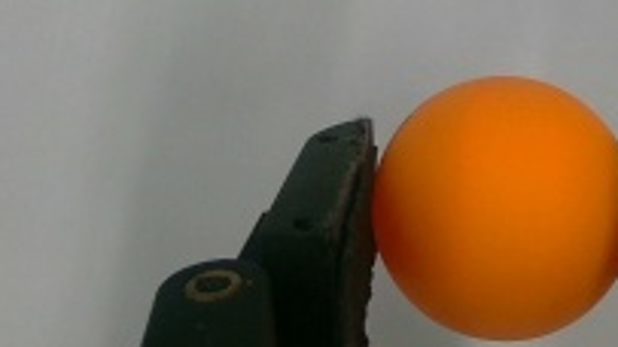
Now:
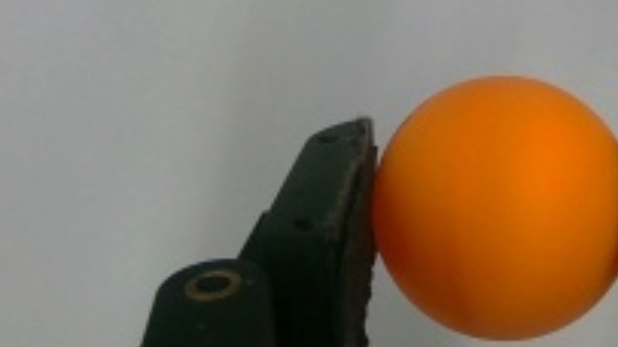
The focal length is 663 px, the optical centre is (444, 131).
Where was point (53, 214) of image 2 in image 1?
out of view
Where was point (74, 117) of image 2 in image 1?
out of view
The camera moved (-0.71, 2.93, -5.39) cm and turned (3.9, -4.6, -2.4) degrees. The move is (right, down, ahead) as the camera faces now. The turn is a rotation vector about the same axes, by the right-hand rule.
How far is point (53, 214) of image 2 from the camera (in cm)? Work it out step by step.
Same point in image 1: out of view, so can't triangulate
Estimated depth ≈ 26.1 cm
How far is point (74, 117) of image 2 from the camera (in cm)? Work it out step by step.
Same point in image 1: out of view, so can't triangulate
Estimated depth ≈ 27.1 cm
